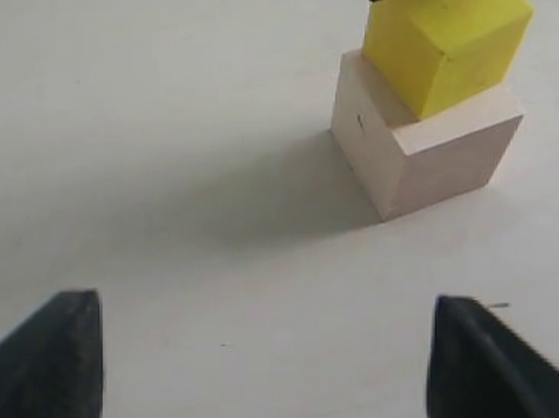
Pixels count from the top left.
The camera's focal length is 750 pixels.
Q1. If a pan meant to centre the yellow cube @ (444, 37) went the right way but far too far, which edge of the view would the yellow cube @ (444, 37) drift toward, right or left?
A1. Left.

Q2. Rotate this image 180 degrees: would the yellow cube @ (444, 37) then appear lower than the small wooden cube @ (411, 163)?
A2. Yes.

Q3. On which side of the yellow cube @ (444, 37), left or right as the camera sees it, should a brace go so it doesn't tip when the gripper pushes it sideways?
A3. Right.

